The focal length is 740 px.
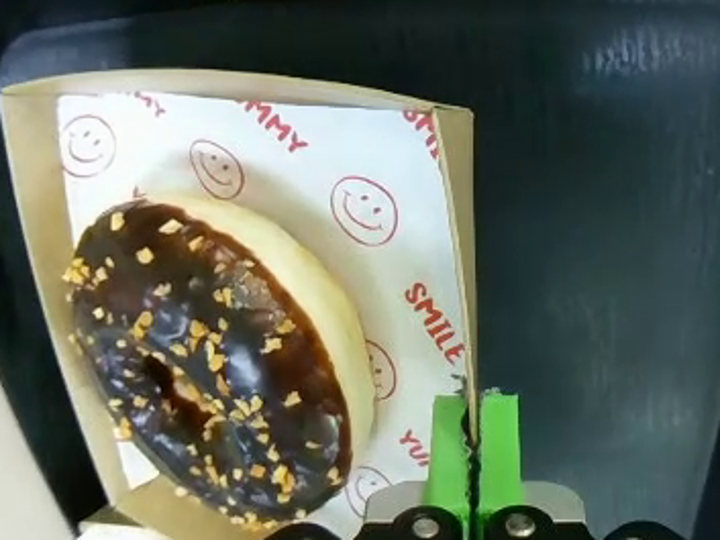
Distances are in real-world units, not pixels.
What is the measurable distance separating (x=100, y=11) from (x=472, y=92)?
0.12 m

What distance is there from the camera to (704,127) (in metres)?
0.20

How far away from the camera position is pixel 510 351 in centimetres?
24.4

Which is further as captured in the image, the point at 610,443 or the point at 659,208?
the point at 610,443

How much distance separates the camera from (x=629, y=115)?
198mm

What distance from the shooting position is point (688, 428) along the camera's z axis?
24.9 centimetres

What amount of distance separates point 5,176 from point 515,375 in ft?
0.63

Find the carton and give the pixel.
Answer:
(461,243)

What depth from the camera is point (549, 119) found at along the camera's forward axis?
0.20 metres

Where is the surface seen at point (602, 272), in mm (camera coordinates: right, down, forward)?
(76, 1, 224)

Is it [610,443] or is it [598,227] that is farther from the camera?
[610,443]

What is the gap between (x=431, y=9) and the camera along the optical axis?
19.5 centimetres

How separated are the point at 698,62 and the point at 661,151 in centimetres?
2.9

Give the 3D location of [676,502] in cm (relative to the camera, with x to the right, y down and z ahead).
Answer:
(12.4, 9.5, 26.8)

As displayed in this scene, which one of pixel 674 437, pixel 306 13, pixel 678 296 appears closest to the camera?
pixel 306 13

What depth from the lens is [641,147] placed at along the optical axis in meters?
0.20

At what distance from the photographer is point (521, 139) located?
0.21 metres

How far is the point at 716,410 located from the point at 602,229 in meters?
0.09
